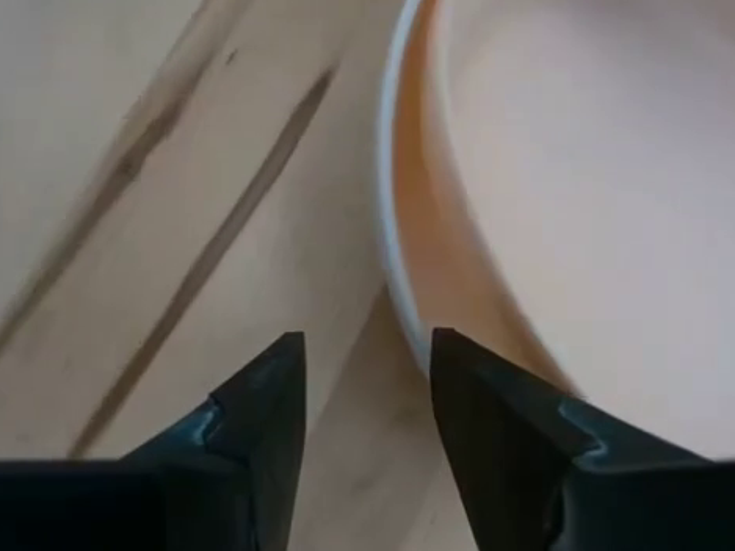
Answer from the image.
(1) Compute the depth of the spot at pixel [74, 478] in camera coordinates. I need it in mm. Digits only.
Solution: 32
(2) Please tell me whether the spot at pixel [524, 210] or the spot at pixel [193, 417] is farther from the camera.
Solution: spot at pixel [524, 210]
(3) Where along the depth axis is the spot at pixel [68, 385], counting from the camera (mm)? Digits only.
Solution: 122
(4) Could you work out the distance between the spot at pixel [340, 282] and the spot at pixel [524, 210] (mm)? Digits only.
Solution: 62
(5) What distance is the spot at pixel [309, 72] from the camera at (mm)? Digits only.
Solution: 155
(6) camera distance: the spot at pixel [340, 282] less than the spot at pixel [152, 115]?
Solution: No.
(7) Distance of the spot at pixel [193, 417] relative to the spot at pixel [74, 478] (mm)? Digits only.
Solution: 35
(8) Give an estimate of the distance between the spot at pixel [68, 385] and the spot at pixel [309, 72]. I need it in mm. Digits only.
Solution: 113
